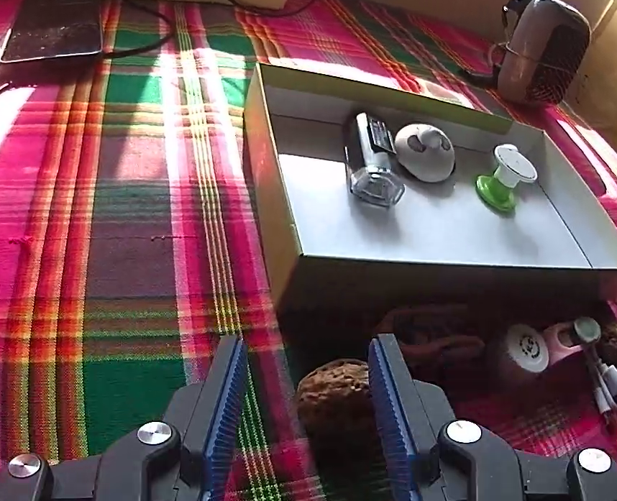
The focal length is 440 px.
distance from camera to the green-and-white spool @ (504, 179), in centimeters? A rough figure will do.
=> 27 cm
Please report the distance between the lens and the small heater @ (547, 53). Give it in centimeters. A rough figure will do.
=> 39 cm
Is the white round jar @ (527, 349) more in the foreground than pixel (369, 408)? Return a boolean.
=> false
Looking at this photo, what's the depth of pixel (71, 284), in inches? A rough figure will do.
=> 6 in
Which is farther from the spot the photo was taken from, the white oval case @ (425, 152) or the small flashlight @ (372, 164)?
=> the white oval case
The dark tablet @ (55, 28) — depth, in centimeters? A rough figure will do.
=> 26 cm
